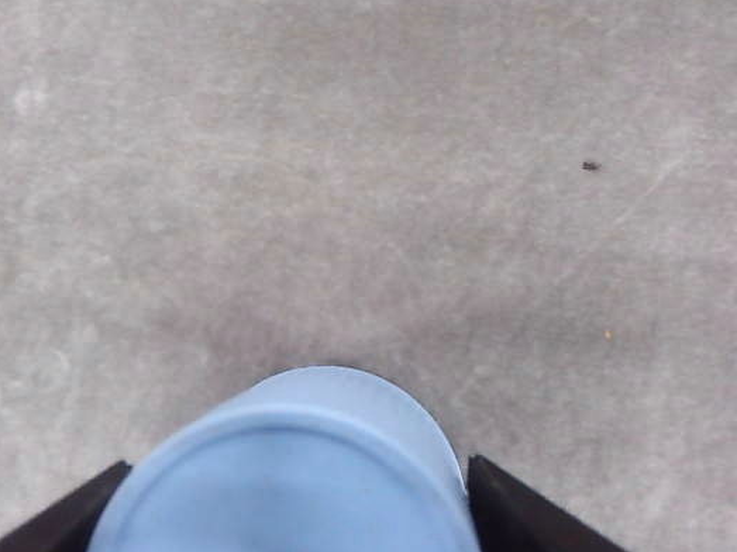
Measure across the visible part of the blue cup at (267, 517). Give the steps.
True size ≈ 5.0 cm
Opposite edges: (102, 517), (468, 517)
Size in pixels = 468 - 102 = 366 px
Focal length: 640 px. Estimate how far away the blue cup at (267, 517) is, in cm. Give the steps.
Depth = focal length · true size / size in pixels = 640 · 5.0 / 366 = 8.7 cm
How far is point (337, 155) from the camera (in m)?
0.21
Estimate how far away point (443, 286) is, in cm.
19.7
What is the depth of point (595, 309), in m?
0.19
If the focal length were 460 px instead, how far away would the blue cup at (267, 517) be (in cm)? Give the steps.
Depth = focal length · true size / size in pixels = 460 · 5.0 / 366 = 6.3 cm
